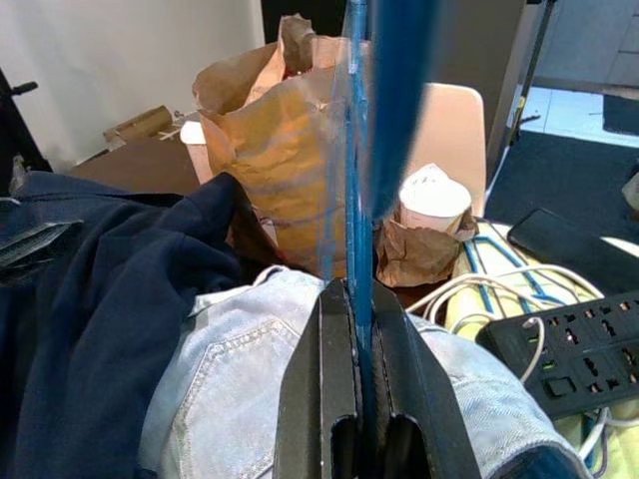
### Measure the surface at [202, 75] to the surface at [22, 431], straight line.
37.5 centimetres.

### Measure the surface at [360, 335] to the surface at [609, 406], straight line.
34.5 centimetres.

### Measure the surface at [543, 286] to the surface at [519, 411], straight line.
36.3 centimetres.

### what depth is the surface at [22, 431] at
19.9 centimetres.

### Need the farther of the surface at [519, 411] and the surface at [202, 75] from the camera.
The surface at [202, 75].

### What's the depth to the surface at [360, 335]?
8.1 centimetres.

